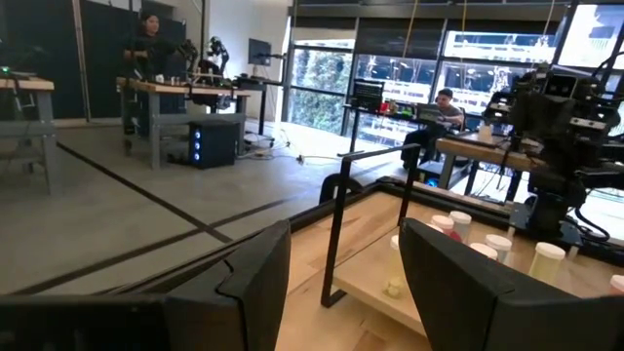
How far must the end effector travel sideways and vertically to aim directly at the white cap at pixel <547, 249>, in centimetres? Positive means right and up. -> (24.6, -13.6)
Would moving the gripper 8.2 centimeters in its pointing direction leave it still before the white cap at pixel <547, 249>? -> yes
